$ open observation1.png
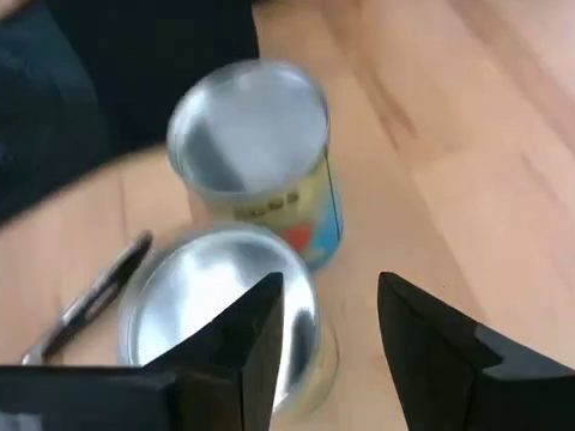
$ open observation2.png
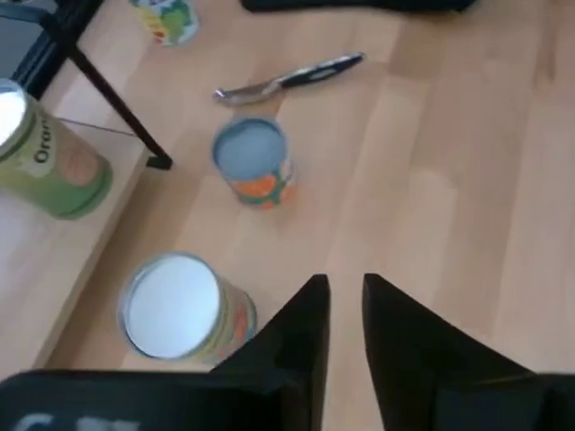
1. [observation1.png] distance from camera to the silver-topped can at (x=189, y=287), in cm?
Approximately 13.7 cm
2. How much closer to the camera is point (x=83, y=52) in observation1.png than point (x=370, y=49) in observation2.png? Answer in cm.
13.8 cm
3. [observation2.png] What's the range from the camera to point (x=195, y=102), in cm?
Approximately 43.7 cm
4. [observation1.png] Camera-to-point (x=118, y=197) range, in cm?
Approximately 27.8 cm
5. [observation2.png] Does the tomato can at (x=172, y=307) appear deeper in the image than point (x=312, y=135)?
No
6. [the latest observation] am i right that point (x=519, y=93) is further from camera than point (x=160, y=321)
Yes
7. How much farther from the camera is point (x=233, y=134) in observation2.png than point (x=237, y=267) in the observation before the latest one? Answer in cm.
21.3 cm
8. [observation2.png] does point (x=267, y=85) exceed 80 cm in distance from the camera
No
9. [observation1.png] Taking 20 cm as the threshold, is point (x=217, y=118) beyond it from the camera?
No
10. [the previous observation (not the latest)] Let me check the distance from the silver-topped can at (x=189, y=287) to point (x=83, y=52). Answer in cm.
Approximately 24.0 cm
